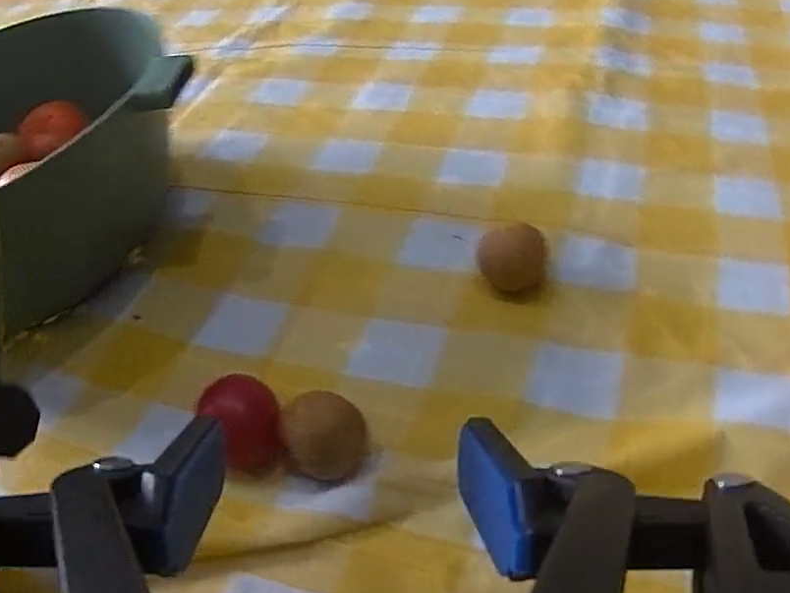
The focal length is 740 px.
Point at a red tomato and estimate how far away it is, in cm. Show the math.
Location: (241, 401)
Edge pixels: (220, 379), (272, 465)
Span in pixels = √((272 - 220)² + (465 - 379)²) = 100 px
Physical span ≈ 3.2 cm
Depth = focal length · physical span / span in pixels = 740 · 3.2 / 100 = 23.7 cm
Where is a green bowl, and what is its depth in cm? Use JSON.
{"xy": [71, 219], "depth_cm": 26.1}
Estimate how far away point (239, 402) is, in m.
0.224
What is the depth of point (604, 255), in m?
0.274
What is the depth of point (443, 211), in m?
0.310
